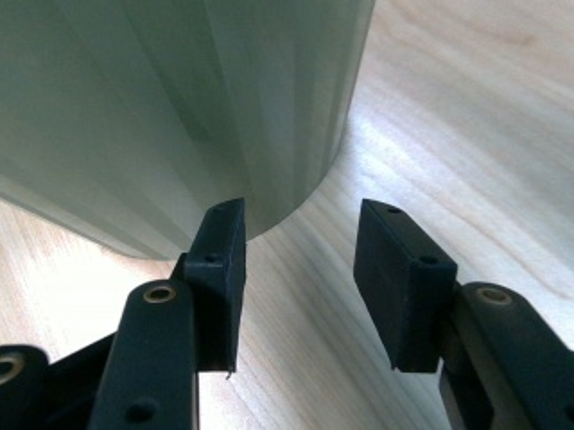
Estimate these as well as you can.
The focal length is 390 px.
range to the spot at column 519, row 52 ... 20.2cm.
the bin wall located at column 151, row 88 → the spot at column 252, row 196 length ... 6.4cm.
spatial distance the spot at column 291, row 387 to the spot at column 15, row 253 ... 14.1cm.
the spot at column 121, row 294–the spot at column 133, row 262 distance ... 1.5cm.
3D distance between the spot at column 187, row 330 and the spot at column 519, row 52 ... 21.7cm.
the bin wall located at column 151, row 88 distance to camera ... 7.9cm.
